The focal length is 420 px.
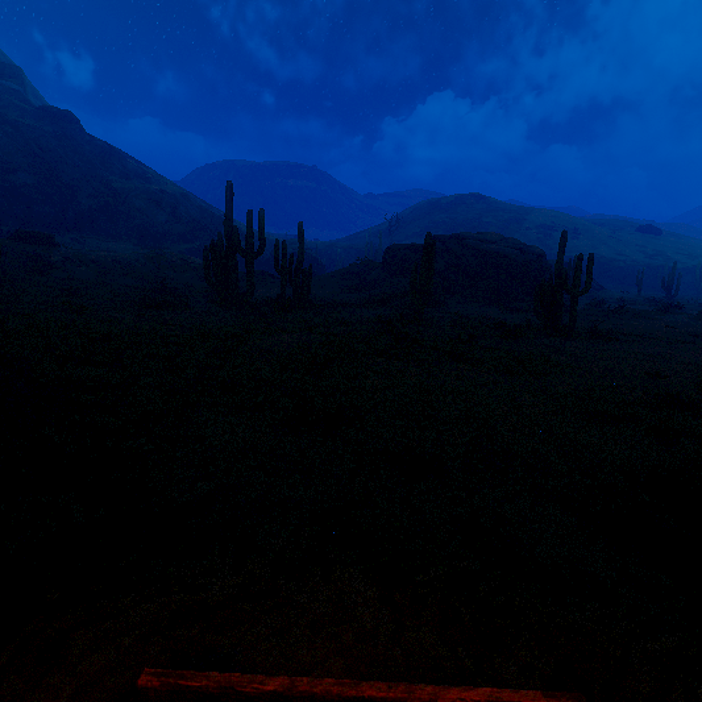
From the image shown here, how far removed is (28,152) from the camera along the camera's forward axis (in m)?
42.0

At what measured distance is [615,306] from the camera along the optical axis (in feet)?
98.3

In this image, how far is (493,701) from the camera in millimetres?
1130

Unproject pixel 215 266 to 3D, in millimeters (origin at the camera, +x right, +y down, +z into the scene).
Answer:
(-6122, -3874, 19035)

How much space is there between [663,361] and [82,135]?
64.2m

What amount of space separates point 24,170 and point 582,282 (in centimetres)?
5559

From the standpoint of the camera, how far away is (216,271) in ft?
61.8

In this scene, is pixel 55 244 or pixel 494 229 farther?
pixel 494 229

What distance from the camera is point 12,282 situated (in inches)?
807

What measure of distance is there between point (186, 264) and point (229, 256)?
14151 millimetres

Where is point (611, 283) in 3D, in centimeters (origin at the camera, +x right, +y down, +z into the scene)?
(3909, -1024, 6165)

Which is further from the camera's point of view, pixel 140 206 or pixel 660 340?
pixel 140 206

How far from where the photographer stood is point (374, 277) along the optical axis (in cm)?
2859

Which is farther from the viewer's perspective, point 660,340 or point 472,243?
point 472,243

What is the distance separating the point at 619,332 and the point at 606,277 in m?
55.1

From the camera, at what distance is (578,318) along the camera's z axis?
21115 millimetres

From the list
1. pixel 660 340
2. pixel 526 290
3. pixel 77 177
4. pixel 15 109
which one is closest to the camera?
pixel 660 340

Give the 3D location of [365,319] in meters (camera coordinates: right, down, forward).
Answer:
(0.58, -1.31, 16.68)

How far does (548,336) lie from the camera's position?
15.3 metres

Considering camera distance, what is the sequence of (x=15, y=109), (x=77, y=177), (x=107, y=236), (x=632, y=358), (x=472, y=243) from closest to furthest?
(x=632, y=358), (x=472, y=243), (x=107, y=236), (x=77, y=177), (x=15, y=109)

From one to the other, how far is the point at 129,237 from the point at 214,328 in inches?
1444

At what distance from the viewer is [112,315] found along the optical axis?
13.9 metres

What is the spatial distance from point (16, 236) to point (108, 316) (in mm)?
20466
